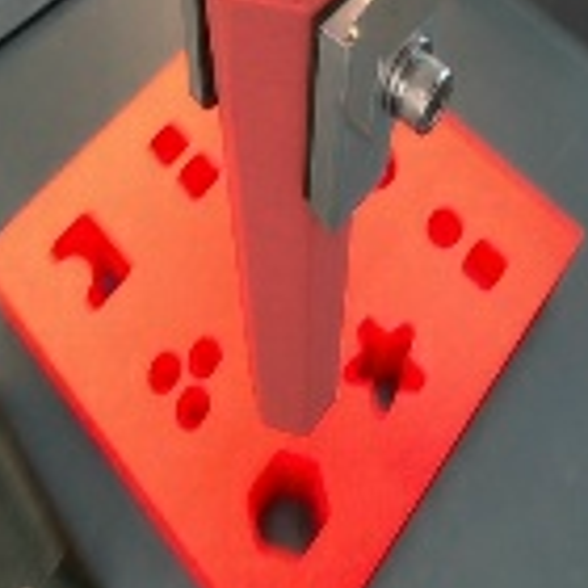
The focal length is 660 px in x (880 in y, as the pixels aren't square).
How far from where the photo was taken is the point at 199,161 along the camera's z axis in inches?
14.48

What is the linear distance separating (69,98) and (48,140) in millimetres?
29

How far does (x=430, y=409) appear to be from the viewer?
0.316 metres

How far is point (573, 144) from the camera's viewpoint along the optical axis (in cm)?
43.6

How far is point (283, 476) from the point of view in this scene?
32.1 cm

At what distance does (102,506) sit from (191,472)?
0.238 feet

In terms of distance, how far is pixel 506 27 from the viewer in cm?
47.2

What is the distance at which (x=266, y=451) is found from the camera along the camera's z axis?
1.006 feet

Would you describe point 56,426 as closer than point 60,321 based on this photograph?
No

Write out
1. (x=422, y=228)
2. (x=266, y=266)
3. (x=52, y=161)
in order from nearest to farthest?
1. (x=266, y=266)
2. (x=422, y=228)
3. (x=52, y=161)

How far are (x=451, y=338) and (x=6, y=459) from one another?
216 millimetres

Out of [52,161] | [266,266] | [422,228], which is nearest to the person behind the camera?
[266,266]

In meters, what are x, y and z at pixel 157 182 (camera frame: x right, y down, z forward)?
(-0.076, -0.046, 0.359)

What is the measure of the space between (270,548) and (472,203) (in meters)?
0.172

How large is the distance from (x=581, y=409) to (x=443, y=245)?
101 millimetres

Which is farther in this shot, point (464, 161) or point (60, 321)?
point (464, 161)

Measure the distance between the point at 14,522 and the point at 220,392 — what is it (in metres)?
0.122

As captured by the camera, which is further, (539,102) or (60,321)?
(539,102)

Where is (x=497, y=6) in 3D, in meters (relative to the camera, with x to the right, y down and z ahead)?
(0.148, -0.158, 0.479)

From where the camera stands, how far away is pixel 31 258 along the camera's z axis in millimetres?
339

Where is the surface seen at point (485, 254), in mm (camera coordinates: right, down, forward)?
(101, -16, 354)

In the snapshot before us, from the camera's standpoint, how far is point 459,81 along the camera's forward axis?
0.453 meters

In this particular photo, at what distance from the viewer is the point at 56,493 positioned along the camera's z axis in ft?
1.136
